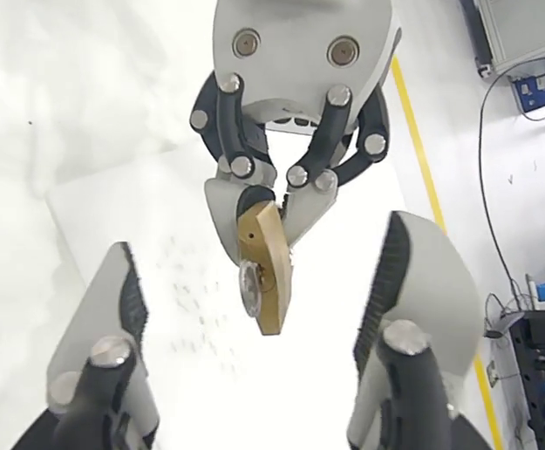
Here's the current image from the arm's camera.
The estimated depth of the padlock at pixel 266,278 from the camera is 6 in.
Between the spot at 527,147 and the spot at 345,79, the greater distance from the camera belongs to the spot at 527,147.
Comparing how far the spot at 140,132 and the spot at 459,3 are from the camera, the nearer is the spot at 140,132.
Measured from the camera, the spot at 27,103 is 11 in away.
